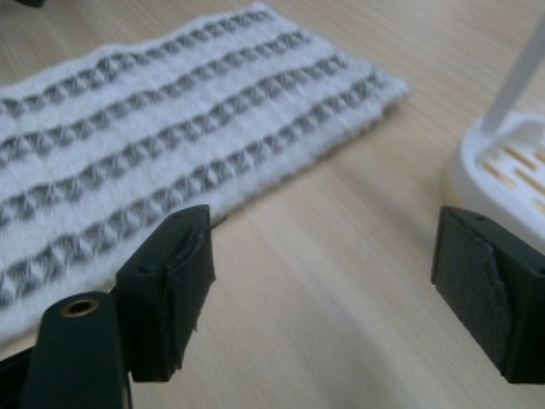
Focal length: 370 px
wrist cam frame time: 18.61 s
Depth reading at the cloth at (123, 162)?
18.6 centimetres.

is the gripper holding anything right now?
no, nothing between the jaws

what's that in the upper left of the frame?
It's a white woven cloth or mat with grey patterned stripes.

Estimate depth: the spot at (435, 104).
21.2 centimetres.

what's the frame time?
18.61 s

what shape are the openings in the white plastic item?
long narrow slots

